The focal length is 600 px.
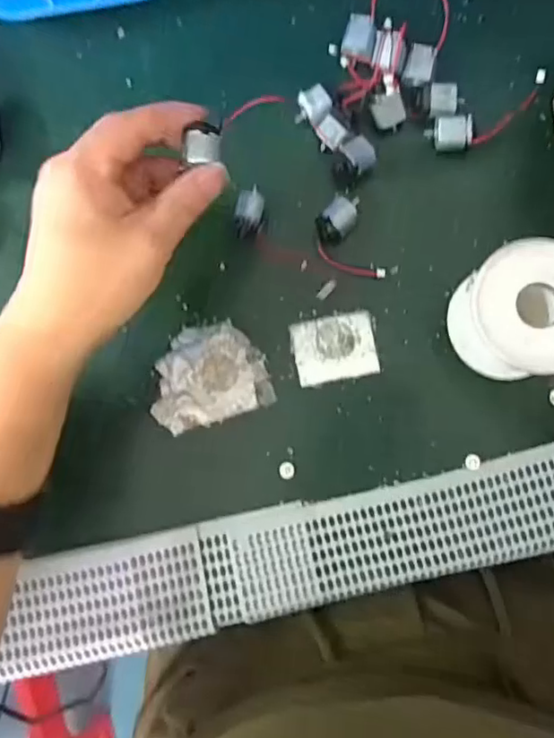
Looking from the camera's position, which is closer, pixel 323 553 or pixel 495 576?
pixel 323 553

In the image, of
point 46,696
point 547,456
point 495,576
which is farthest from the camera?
point 46,696

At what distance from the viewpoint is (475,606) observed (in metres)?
0.36

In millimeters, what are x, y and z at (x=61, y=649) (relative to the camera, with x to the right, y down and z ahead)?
(-109, 142, 337)

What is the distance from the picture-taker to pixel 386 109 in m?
0.33

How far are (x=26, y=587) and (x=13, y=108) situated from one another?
0.897 ft

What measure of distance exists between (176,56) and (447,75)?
0.546 ft

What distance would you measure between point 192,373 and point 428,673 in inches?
8.09

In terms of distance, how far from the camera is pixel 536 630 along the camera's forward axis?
1.146ft

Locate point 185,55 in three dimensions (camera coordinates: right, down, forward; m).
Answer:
(-0.056, -0.191, 0.355)

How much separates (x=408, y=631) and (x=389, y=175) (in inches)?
10.38

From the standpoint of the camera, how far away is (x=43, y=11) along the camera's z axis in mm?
349

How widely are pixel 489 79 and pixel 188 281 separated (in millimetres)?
220

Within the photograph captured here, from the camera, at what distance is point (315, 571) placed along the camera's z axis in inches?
13.19

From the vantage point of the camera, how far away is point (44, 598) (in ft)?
1.10

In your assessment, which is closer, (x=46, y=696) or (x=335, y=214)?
(x=335, y=214)

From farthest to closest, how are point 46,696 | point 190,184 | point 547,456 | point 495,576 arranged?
1. point 46,696
2. point 495,576
3. point 547,456
4. point 190,184

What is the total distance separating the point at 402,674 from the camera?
33.1cm

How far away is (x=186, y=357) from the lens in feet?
1.15

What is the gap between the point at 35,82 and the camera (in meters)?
0.37

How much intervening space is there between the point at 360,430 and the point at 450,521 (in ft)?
0.23

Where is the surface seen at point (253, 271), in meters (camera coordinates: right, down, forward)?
(-0.013, -0.057, 0.348)

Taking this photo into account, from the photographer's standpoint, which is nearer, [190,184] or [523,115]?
[190,184]
